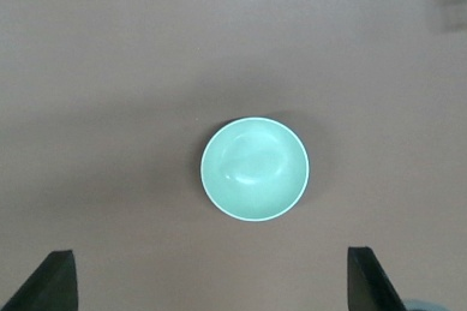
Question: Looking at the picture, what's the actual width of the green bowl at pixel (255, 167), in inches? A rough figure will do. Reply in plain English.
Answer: For the green bowl at pixel (255, 167), the width is 5 in.

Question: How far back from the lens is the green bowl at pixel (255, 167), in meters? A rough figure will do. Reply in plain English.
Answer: From the viewpoint of this photo, the green bowl at pixel (255, 167) is 0.62 m away.

